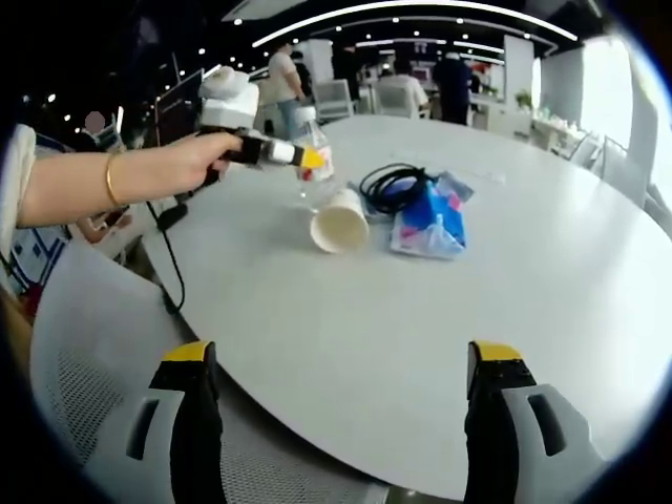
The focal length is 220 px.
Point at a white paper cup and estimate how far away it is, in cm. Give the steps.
Location: (336, 223)
Edges: (322, 207), (363, 242)
Apparent size = sqrt((363 - 322)^2 + (242 - 207)^2) = 54 px
Actual size: about 7.1 cm
Depth = focal length * actual size / apparent size = 220 * 7.1 / 54 = 28.9 cm
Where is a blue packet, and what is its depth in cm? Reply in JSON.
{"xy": [427, 224], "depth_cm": 25.8}
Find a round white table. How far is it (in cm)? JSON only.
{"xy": [503, 315], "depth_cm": 19.1}
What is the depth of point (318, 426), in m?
0.143
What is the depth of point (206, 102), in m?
0.166
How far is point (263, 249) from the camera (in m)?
0.322
